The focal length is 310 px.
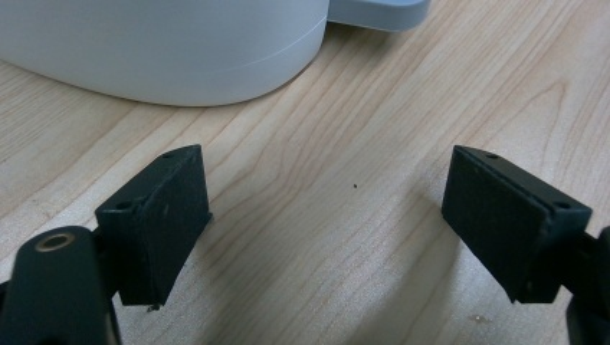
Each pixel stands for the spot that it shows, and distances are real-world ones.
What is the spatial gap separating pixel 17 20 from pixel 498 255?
15.2 cm

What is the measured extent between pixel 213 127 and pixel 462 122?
9.3cm

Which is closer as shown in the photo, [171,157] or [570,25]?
[171,157]

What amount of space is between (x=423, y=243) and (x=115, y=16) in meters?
0.111

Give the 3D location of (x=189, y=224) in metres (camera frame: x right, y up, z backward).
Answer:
(-0.029, -0.013, -0.078)

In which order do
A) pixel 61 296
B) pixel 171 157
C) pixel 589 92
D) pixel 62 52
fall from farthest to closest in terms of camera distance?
pixel 589 92
pixel 62 52
pixel 171 157
pixel 61 296

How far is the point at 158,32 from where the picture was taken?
0.287 feet

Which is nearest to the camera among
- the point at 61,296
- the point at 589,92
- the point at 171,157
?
the point at 61,296

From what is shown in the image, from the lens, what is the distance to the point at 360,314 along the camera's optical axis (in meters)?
0.089

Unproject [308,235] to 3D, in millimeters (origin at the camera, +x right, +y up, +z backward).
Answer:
(1, -20, -99)

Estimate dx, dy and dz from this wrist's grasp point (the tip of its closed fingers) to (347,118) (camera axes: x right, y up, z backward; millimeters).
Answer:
(6, 22, -6)

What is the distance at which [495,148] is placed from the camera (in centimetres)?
11.3

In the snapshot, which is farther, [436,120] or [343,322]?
[436,120]

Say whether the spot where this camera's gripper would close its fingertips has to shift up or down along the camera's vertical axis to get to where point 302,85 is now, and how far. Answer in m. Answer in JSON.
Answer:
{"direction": "up", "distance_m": 0.037}

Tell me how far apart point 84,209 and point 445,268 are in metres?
0.117

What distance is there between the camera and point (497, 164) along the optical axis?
0.253 feet

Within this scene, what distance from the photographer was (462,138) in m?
0.114

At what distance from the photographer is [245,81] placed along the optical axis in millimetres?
107

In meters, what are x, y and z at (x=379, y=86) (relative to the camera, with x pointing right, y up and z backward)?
(0.029, 0.034, -0.124)

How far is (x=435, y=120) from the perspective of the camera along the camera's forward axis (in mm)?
118

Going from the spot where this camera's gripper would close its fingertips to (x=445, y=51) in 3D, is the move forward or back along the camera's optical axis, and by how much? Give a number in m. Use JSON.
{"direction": "forward", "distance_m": 0.021}

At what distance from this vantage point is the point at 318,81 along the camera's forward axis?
125 mm

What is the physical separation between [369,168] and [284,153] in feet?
0.099

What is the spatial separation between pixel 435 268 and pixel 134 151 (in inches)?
4.25

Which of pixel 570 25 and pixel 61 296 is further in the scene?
pixel 570 25

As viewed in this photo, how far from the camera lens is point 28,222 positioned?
99 mm

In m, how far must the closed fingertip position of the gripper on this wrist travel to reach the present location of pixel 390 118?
0.032
